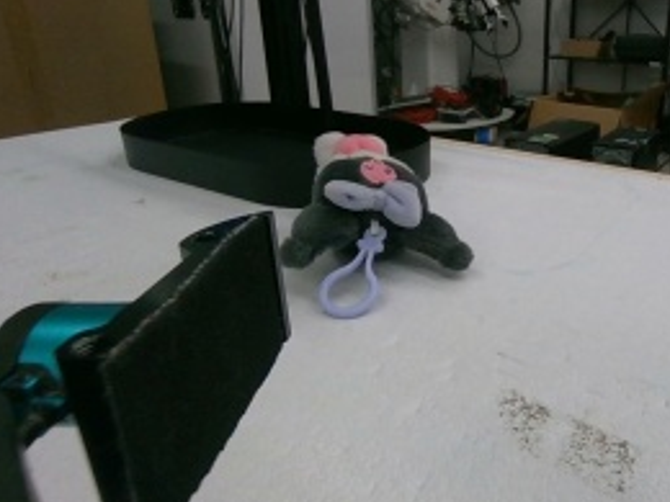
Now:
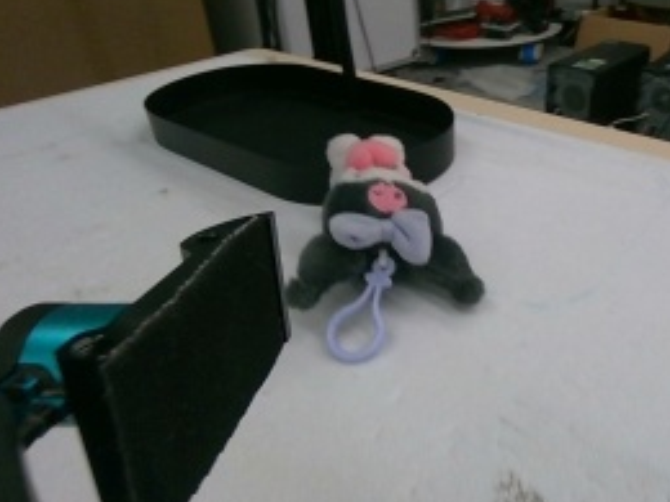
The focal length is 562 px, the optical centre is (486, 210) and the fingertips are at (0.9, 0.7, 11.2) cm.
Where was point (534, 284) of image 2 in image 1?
[517, 258]
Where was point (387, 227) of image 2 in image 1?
[380, 195]
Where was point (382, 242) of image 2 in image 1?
[374, 211]
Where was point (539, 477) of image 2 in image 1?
[542, 393]
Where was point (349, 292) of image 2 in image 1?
[341, 258]
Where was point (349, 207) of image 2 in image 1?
[342, 176]
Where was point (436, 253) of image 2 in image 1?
[425, 224]
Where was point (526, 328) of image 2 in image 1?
[514, 289]
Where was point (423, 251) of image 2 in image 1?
[415, 214]
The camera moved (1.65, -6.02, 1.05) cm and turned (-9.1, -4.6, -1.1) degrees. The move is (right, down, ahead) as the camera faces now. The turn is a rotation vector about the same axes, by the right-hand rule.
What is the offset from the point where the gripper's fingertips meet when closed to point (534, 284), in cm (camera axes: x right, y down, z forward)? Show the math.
Same point in image 1: (517, 258)
Lens distortion: small
Corrected for the turn = (517, 258) rotated by (9.1, 4.6, 1.1) degrees = (563, 170)
Parallax in y = 170 - 284 = -114 px
Pixels from centre = 170 - 210 = -40 px
Depth = (focal length · move down - pixels from centre · move ahead) / parallax = (562 · (-6.02) - (-40) · 1.05) / (-114) = (-3383.24 - (-42)) / (-114) = -3341.24 / (-114) = 29.3 cm
Right of the camera = (x - centre x) · depth / focal length = (534 - 486) · 29.3 / 562 = 2.5 cm
Down from the camera = (y - centre y) · depth / focal length = (284 - 210) · 29.3 / 562 = 3.9 cm
From the fingertips = (right, down, depth) - fingertips = (2.5, 3.9, 29.3) - (0.9, 0.7, 11.2) = (1.6, 3.2, 18.1) cm
Between the fingers? no
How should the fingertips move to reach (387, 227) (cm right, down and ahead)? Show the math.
Same point in image 1: (380, 195)
Lens distortion: small
Corrected for the turn = (380, 195) rotated by (9.1, 4.6, 1.1) degrees = (426, 104)
Parallax in y = 104 - 227 = -123 px
Pixels from centre = 104 - 210 = -106 px
Depth = (focal length · move down - pixels from centre · move ahead) / parallax = (562 · (-6.02) - (-106) · 1.05) / (-123) = (-3383.24 - (-111.3)) / (-123) = -3271.94 / (-123) = 26.6 cm
Right of the camera = (x - centre x) · depth / focal length = (387 - 486) · 26.6 / 562 = -4.7 cm
Down from the camera = (y - centre y) · depth / focal length = (227 - 210) · 26.6 / 562 = 0.8 cm
From the fingertips = (right, down, depth) - fingertips = (-4.7, 0.8, 26.6) - (0.9, 0.7, 11.2) = (-5.6, 0.1, 15.4) cm
Between the fingers? no
